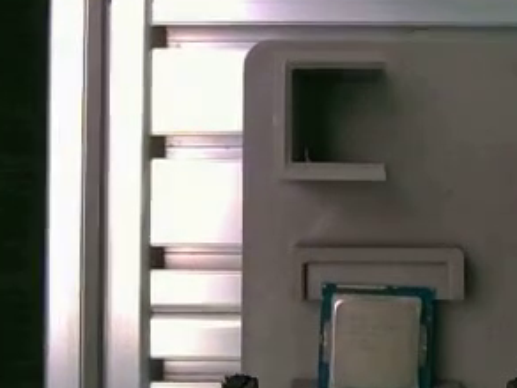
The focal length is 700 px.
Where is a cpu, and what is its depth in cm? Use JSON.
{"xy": [378, 341], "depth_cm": 23.1}
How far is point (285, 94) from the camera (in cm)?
21.0
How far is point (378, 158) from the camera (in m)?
0.247
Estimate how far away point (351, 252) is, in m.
0.235
